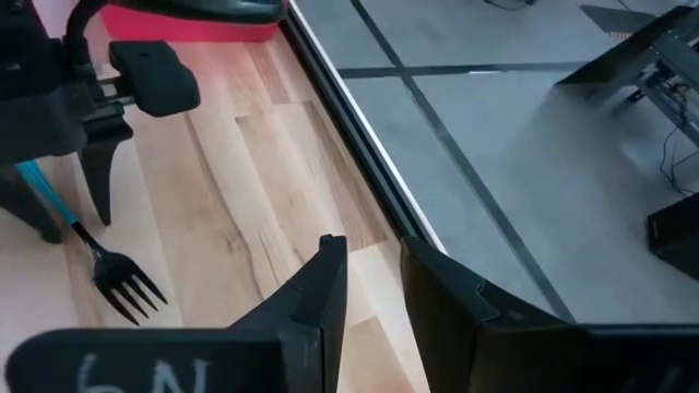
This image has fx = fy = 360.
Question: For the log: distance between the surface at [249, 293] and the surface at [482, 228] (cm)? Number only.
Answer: 140.1

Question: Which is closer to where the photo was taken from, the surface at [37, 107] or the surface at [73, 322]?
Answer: surface at [37, 107]

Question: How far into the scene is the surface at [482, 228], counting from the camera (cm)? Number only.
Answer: 150.0

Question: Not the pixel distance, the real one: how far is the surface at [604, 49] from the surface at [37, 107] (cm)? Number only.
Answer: 380.7

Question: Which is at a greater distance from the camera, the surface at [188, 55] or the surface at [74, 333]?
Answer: surface at [188, 55]

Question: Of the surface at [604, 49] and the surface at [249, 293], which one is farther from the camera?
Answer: surface at [604, 49]

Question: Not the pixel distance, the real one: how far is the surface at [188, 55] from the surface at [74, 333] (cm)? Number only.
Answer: 38.8

